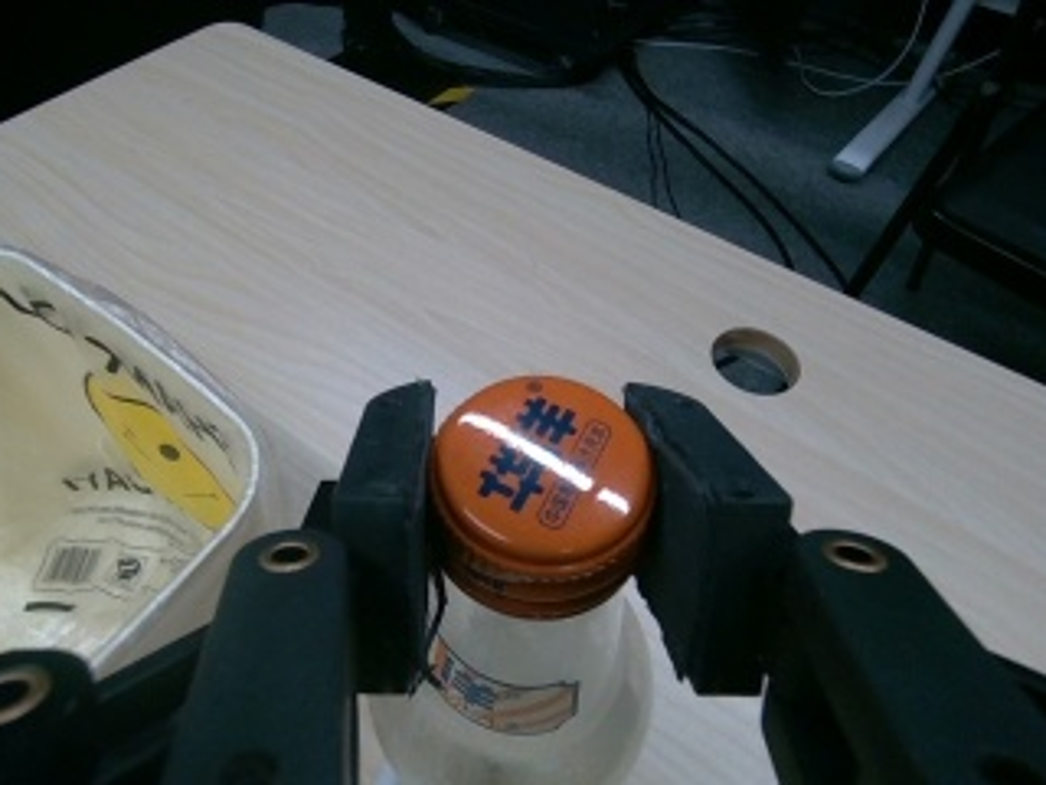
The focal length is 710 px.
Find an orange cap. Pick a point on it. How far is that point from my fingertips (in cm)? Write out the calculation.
Where the fingertips would meet: at (522, 433), depth ~ 11.2 cm
Orange cap: at (540, 453), depth ~ 8.7 cm
Ahead = object depth - fingertip depth = 8.7 - 11.2 = -2.5 cm
Right of the fingertips ~ 0.0 cm
Down from the fingertips ~ 0.1 cm
Straight-line distance = sqrt(ahead**2 + right**2 + down**2) = sqrt((-2.5)**2 + 0.0**2 + 0.1**2) = 2.5 cm
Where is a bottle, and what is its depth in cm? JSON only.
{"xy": [527, 711], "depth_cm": 9.9}
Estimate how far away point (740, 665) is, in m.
0.078
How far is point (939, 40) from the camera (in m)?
1.526
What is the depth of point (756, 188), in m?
1.492
